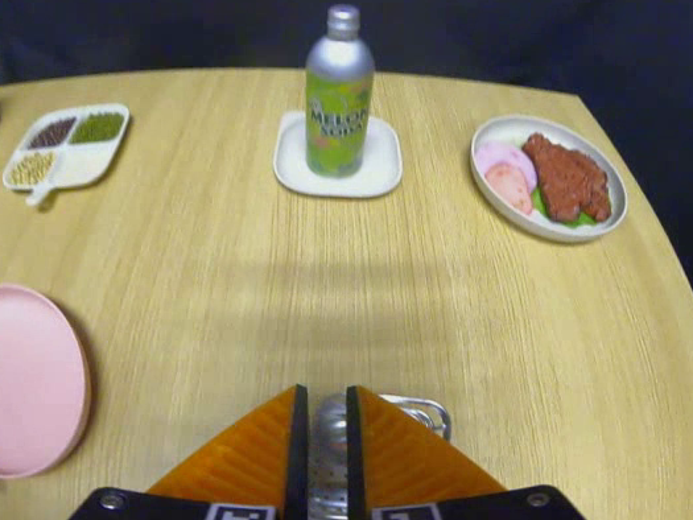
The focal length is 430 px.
Question: Is the spot at [291, 462] in front of the spot at [582, 391], as seen from the camera? Return a boolean.
Answer: True

Question: Work out which of the spot at [427, 339] and the spot at [33, 177] is closer to the camera.
Answer: Between the spot at [33, 177] and the spot at [427, 339], the nearer to the camera turns out to be the spot at [427, 339].

Question: Please give distance of the spot at [33, 177] from the spot at [582, 391].
Answer: Straight-line distance, the spot at [33, 177] to the spot at [582, 391]: 0.626 metres.

Question: Looking at this photo, what's the depth of the spot at [98, 388]?
Answer: Along the camera's viewing axis, the spot at [98, 388] is 0.298 metres out.

Question: Need the closer of the spot at [610, 166] and the spot at [181, 279] to the camera.
Answer: Checking the spot at [610, 166] against the spot at [181, 279], the one with less depth is the spot at [181, 279].

